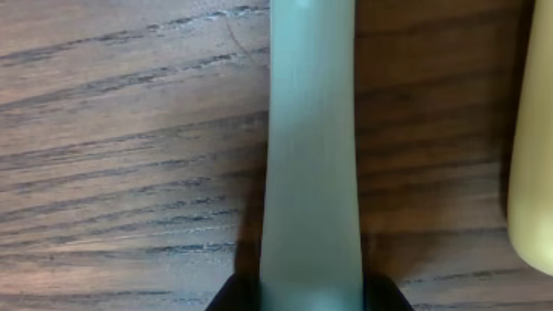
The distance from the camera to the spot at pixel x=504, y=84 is 0.08 m.
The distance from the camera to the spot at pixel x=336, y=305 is 0.09 m.
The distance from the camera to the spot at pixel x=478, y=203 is 0.09 m.
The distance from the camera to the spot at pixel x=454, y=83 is 0.08 m.
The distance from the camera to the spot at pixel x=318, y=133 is 0.08 m.
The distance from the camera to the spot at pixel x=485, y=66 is 0.08 m.
